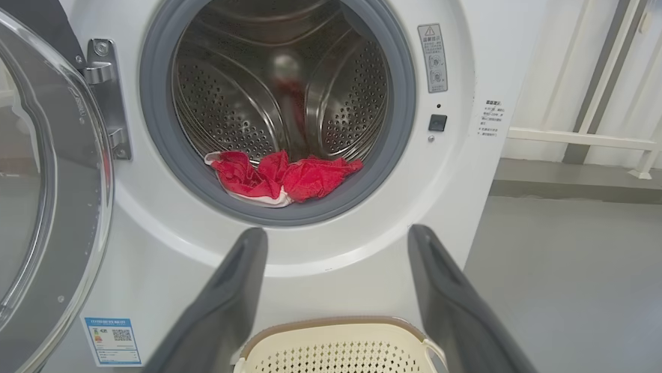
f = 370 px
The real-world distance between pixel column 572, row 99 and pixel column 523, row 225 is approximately 63.0 cm.
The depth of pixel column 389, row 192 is 50.6 cm.
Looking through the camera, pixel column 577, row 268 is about 96.4 cm away.
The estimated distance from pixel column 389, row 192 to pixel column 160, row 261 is 32.1 cm.
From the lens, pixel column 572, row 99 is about 139.2 cm away.
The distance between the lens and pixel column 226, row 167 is 52.4 cm.
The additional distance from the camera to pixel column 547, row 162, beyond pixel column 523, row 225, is 37.5 cm.
